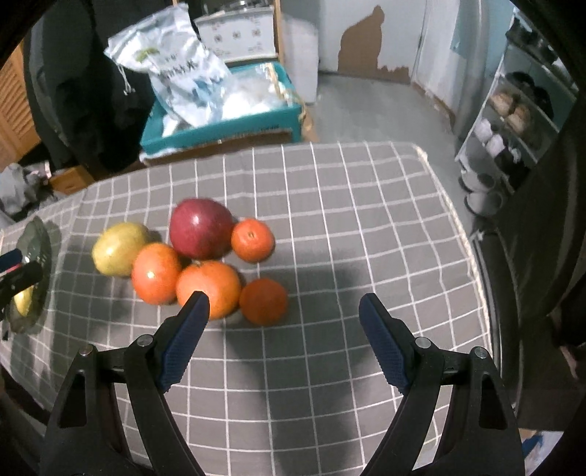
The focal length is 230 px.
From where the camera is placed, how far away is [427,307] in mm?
197

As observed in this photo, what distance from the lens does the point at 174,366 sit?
6.5 centimetres

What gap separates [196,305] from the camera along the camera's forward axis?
0.306 ft

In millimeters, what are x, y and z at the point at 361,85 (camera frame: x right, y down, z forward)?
(503, -971, 1154)

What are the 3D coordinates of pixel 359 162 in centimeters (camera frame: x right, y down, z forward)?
(10.5, -10.3, 28.7)

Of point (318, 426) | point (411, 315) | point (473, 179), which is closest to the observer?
point (318, 426)

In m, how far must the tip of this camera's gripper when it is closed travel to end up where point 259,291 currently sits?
0.072

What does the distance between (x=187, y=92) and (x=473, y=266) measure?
1.945 feet

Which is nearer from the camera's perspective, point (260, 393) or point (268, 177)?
point (260, 393)

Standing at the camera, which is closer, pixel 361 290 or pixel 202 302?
pixel 202 302

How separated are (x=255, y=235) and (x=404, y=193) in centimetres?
19.7

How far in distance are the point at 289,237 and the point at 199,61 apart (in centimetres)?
51.3

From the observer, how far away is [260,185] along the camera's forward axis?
11.21 inches

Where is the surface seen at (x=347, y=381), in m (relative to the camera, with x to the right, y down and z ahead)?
(0.062, 0.140, 0.180)

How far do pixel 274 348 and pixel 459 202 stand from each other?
921 mm

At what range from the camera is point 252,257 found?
0.752 feet

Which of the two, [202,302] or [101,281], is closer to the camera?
[202,302]

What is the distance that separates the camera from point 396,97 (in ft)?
3.593

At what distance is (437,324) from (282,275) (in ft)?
0.594

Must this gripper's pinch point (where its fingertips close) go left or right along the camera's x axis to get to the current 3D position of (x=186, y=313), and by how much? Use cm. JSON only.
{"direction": "left", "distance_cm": 4.2}

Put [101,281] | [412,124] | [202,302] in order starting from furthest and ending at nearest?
1. [412,124]
2. [101,281]
3. [202,302]

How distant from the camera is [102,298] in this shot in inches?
8.79

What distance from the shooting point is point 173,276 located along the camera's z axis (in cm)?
19.7

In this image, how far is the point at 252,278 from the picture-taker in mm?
241

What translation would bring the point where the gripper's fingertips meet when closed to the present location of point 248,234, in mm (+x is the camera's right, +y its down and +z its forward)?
(-36, -39, 92)

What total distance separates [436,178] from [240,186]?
0.888 feet

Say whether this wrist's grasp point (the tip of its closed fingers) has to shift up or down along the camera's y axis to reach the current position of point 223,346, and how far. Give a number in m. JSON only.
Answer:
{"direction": "down", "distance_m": 0.076}
